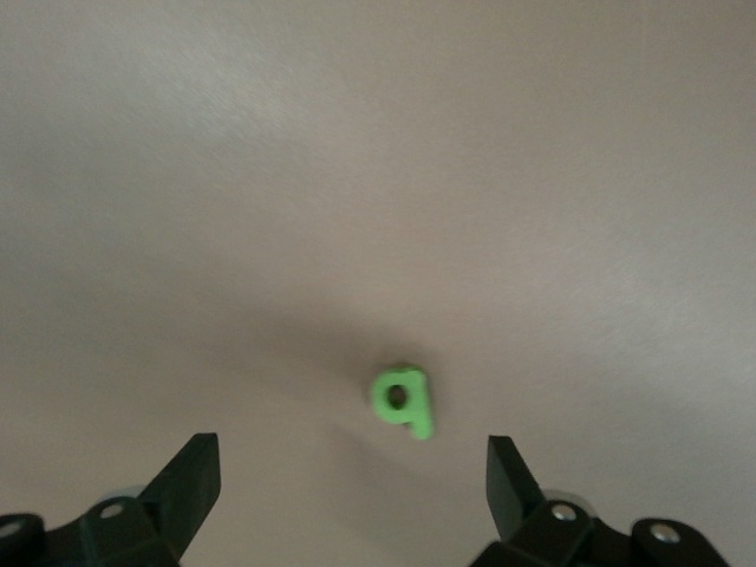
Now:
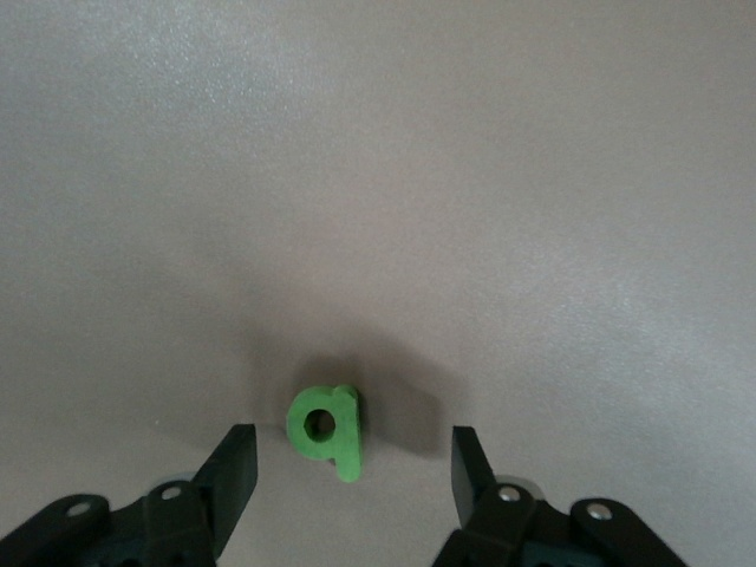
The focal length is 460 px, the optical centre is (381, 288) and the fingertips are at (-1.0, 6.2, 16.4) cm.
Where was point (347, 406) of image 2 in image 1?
[419, 381]
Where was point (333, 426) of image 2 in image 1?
[408, 396]
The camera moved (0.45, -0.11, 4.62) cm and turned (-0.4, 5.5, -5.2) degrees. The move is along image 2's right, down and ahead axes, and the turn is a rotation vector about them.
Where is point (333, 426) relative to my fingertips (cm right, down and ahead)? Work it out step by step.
In image 1: (408, 396)
Lens distortion: small
Without the rotation = (408, 396) rotated by (0.4, -5.5, 5.2) degrees = (354, 393)
Shift in y = 393 - 426 = -33 px
Pixels from centre = 393 - 288 = 105 px
Depth = (focal length * move down - pixels from centre * move ahead) / shift = (460 * (-0.11) - 105 * 4.62) / (-33) = (-50.6 - 485.1) / (-33) = -535.7 / (-33) = 16.2 cm
Right of the camera = (x - centre x) * depth / focal length = (333 - 381) * 16.2 / 460 = -1.7 cm
Down from the camera = (y - centre y) * depth / focal length = (426 - 288) * 16.2 / 460 = 4.9 cm
From the fingertips = (right, down, depth) - fingertips = (-1.7, 4.9, 16.2) - (-1.0, 6.2, 16.4) = (-0.7, -1.3, -0.2) cm
Between the fingers? maybe
